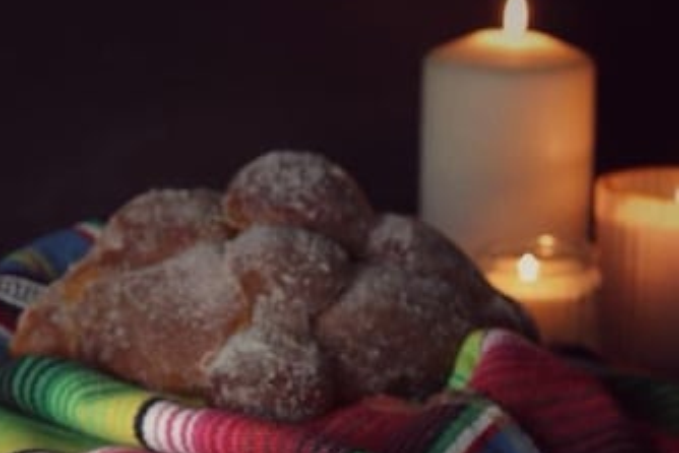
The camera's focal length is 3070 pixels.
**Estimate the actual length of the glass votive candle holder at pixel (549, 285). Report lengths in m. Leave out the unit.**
0.06

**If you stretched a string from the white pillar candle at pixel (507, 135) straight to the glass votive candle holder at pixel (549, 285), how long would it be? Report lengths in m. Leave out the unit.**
0.12

